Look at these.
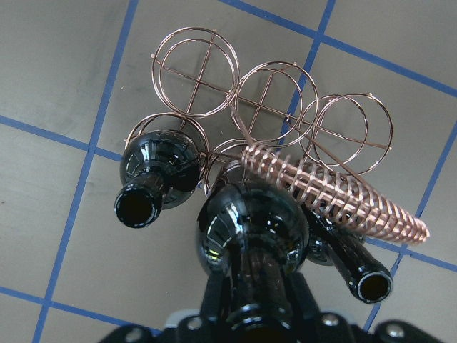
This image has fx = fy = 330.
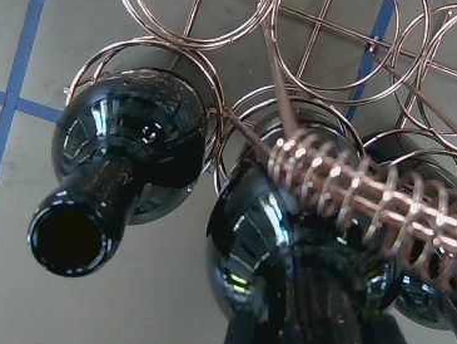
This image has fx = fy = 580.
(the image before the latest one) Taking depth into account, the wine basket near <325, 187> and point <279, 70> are 33 centimeters apart.
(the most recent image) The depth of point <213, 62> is 42 centimeters.
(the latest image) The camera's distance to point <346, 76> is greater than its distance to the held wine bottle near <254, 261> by 23 centimeters.
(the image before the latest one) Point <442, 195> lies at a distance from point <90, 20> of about 54 centimeters.
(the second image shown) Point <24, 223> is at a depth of 46 centimeters.
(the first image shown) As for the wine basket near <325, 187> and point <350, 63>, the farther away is point <350, 63>.
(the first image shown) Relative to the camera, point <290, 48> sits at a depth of 43 centimeters.
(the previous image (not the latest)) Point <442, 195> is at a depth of 48 centimeters.
